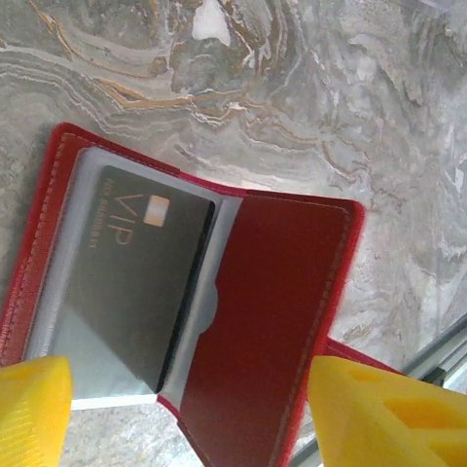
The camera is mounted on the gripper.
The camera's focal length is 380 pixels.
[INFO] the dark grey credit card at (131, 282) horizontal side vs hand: left
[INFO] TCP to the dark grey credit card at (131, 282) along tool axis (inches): 2.1
